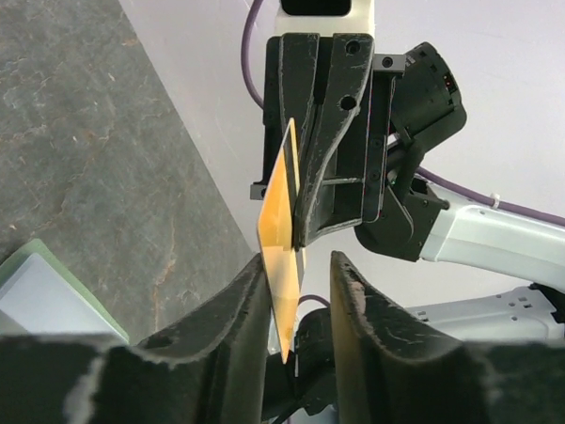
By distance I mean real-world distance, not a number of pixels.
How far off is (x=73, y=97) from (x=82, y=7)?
0.16 meters

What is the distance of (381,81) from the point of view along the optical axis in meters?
0.23

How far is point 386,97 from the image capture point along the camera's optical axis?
23.6cm

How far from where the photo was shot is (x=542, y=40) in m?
0.57

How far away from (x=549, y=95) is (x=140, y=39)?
0.63 meters

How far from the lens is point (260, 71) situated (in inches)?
24.94

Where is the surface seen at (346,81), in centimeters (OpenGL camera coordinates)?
(3.2, 6.6, -20.4)

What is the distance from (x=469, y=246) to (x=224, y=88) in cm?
45.4

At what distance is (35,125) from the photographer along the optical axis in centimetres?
32.9

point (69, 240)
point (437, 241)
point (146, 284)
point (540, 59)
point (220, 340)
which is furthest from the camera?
point (540, 59)

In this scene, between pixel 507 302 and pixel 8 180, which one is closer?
pixel 8 180

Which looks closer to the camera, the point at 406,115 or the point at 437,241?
the point at 406,115

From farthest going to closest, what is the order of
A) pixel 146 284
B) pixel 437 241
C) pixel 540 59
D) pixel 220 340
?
pixel 540 59 → pixel 146 284 → pixel 437 241 → pixel 220 340

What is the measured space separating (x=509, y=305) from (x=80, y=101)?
18.66 inches

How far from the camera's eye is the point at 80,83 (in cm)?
41.5

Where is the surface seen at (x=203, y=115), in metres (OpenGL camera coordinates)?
(-0.126, 0.155, -0.659)

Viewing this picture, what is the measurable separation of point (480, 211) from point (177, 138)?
0.42 m

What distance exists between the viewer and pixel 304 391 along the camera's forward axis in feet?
1.31

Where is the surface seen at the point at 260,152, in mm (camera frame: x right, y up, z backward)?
(-35, 99, -683)

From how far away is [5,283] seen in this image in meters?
0.24

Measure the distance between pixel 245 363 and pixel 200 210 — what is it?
491mm

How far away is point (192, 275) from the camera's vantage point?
1.521 ft

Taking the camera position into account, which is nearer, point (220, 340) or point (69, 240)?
point (220, 340)
